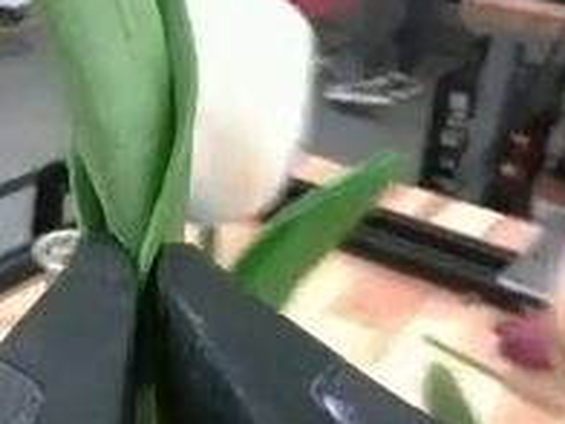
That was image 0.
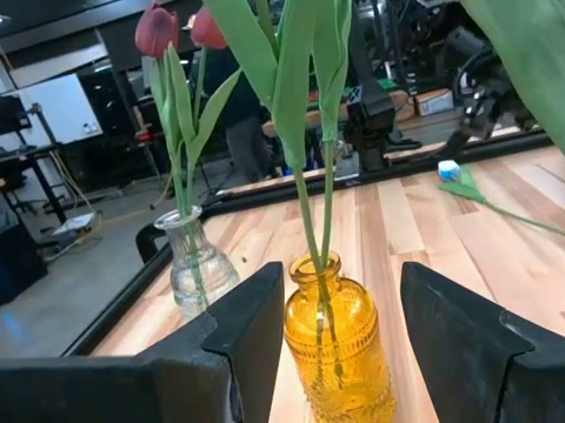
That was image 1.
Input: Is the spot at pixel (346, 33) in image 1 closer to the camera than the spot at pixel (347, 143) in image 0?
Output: yes
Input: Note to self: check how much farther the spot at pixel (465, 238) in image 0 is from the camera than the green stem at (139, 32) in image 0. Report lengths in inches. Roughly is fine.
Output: 30 inches
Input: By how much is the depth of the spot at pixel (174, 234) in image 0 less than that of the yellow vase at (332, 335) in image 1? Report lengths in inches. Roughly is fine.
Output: 5 inches
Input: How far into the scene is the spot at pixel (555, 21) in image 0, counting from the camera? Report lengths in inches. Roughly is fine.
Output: 80 inches
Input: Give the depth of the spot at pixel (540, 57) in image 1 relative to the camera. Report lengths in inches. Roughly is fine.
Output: 3 inches
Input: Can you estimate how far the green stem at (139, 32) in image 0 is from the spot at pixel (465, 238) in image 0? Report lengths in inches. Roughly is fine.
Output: 31 inches
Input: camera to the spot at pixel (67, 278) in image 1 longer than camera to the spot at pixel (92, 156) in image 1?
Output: no
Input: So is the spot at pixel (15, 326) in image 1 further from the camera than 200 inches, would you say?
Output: no
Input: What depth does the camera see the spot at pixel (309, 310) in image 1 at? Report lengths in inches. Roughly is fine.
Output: 9 inches
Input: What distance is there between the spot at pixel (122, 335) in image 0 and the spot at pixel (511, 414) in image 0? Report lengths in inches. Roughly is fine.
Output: 24 inches
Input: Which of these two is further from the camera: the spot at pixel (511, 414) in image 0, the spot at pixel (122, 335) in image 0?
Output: the spot at pixel (511, 414) in image 0
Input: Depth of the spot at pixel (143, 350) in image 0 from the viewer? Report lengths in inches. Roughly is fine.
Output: 3 inches
